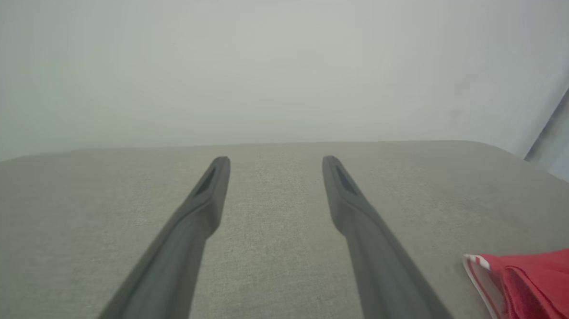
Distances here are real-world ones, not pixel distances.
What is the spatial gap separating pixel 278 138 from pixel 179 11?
1.203 ft

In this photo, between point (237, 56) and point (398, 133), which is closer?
point (237, 56)

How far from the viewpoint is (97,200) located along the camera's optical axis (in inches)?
11.57

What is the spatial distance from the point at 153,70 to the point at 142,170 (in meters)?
0.267

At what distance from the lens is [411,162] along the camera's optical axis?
44.0cm

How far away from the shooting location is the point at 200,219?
7.5cm

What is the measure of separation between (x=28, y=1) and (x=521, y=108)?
1387 millimetres

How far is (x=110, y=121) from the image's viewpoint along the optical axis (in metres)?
0.542

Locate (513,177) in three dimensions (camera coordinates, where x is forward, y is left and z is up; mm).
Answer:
(429, -429, -35)

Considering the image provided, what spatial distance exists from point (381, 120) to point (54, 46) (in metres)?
0.802

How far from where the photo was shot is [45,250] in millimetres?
227

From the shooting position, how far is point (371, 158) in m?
0.445

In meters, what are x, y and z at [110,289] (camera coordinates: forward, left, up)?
(0.203, 0.149, -0.112)

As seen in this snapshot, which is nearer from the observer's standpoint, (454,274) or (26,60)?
(454,274)

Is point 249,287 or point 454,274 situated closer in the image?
point 249,287

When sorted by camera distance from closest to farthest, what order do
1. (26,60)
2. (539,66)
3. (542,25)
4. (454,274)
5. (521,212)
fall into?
(454,274)
(521,212)
(26,60)
(542,25)
(539,66)

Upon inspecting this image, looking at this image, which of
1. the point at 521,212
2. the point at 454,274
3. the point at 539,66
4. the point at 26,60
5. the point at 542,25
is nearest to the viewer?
the point at 454,274

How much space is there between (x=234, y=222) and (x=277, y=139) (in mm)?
399

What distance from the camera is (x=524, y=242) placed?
0.291 meters

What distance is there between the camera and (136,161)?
38.6 centimetres

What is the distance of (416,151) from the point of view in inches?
19.10

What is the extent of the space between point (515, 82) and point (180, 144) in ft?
3.443

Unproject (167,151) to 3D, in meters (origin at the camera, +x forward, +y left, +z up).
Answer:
(0.423, 0.210, 0.014)
